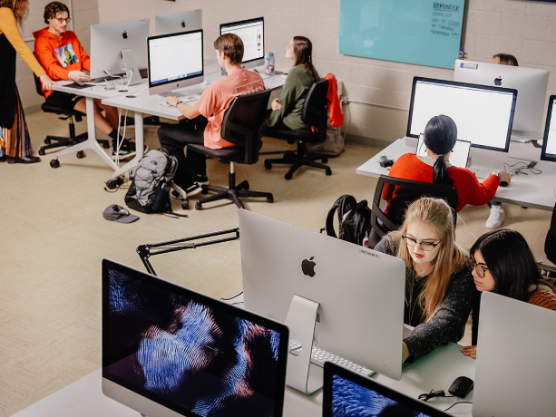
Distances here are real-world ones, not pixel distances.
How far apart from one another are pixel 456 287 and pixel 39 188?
11.8ft

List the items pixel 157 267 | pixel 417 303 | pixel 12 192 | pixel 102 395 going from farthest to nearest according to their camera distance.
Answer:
pixel 12 192, pixel 157 267, pixel 417 303, pixel 102 395

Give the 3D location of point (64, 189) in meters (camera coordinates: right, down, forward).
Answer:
(-1.61, -0.14, 4.67)

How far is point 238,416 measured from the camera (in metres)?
1.46

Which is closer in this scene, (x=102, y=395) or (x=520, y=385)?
(x=520, y=385)

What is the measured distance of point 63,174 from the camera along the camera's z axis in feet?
16.3

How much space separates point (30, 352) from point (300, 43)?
3.07 m

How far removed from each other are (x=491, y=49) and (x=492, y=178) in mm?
2229

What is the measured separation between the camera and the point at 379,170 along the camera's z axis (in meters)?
3.50

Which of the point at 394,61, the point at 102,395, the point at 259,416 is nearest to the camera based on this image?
the point at 259,416

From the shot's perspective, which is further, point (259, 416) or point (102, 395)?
point (102, 395)

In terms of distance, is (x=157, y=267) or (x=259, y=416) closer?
(x=259, y=416)

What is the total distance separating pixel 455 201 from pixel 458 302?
87 centimetres

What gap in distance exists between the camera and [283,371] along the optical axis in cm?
138

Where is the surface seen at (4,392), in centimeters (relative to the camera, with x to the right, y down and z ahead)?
(-115, 77, 261)

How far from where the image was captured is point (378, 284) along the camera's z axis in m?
1.60

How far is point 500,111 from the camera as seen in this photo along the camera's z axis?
3.38 meters

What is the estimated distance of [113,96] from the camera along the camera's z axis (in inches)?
183

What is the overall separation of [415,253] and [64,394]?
116 centimetres

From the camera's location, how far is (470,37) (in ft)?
16.6

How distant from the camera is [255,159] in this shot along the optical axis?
173 inches

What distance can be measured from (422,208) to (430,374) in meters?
0.54

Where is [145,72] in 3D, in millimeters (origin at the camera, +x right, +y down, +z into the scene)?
(-1108, -1135, 5201)
